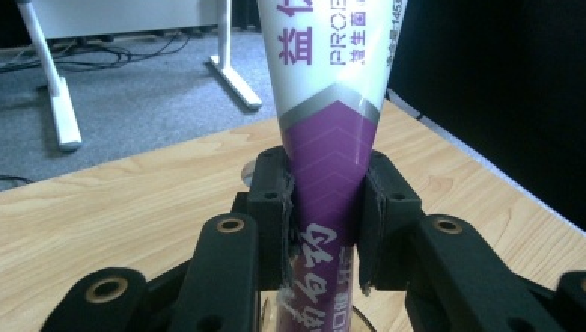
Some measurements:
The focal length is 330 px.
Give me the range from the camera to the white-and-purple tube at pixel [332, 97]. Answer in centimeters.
8.0 cm
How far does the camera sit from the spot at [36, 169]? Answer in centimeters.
106.8 cm
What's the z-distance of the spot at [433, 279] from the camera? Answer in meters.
0.064 m
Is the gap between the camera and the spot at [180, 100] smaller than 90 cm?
no
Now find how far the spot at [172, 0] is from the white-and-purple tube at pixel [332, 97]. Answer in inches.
61.1 in
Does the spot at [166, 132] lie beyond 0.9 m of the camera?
yes
